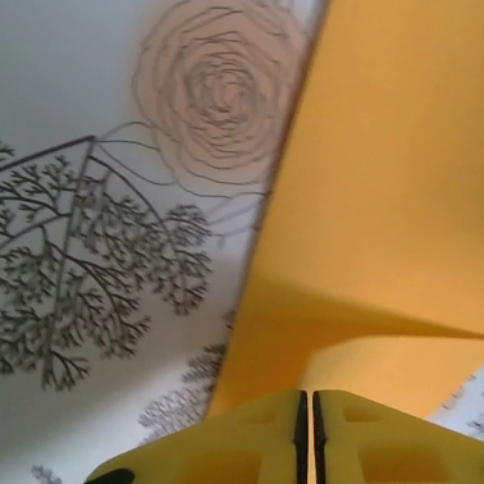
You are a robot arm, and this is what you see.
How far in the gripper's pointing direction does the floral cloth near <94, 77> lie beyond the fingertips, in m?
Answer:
Around 0.023 m.
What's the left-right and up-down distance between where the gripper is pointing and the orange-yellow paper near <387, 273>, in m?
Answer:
0.021 m right, 0.004 m up.
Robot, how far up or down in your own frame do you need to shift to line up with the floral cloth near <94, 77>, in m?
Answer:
0.057 m up.
